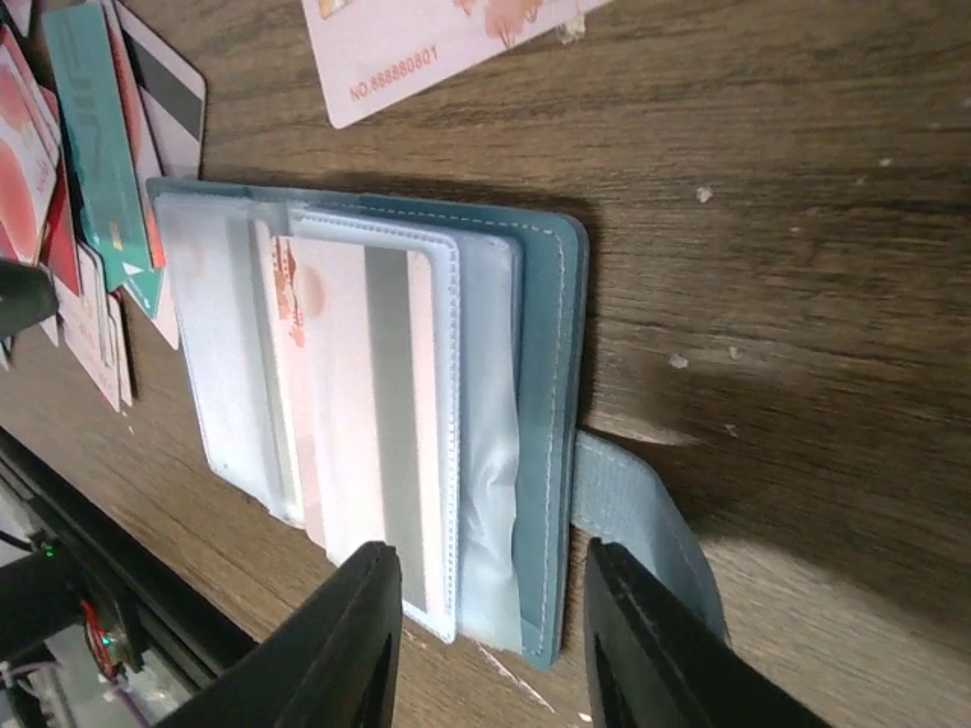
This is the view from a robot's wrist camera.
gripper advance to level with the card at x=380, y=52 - 64 mm.
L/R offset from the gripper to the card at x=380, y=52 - Left: 23 mm.
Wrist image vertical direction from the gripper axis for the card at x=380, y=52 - Up.
